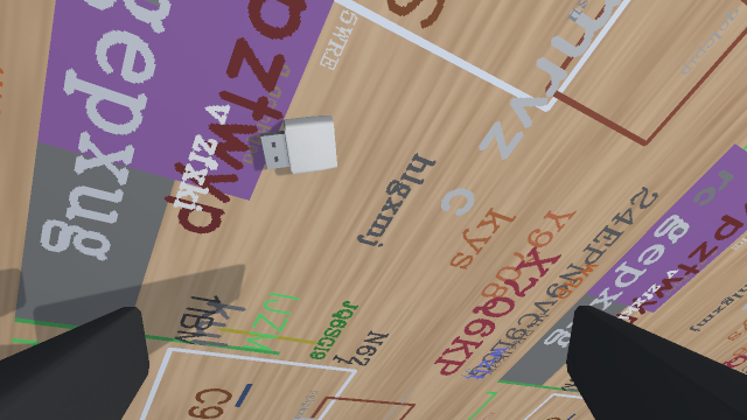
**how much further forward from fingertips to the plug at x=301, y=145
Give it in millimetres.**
Approximately 76 mm

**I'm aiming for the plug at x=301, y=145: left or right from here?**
Left

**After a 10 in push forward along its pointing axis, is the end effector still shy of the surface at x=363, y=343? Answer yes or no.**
No

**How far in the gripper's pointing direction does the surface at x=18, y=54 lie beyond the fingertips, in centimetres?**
Approximately 6 cm

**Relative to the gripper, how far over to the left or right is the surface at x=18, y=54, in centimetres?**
10 cm to the left

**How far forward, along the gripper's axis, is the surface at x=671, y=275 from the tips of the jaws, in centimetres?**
Approximately 16 cm

